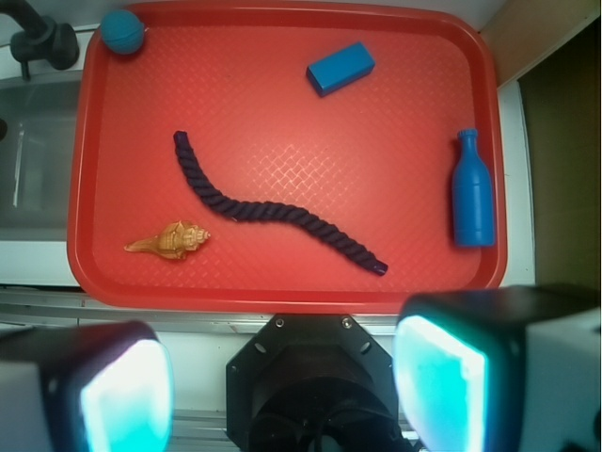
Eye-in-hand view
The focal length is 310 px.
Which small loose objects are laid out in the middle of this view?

Ball, block, bottle, rope and shell

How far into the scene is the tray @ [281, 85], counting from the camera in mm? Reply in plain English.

The tray @ [281, 85] has a depth from the camera of 300 mm.

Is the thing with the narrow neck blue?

Yes, the thing with the narrow neck is blue.

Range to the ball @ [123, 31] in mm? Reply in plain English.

From the viewpoint of this photo, the ball @ [123, 31] is 276 mm away.

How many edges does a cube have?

A cube has twelve edges.

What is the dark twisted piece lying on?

On a red tray

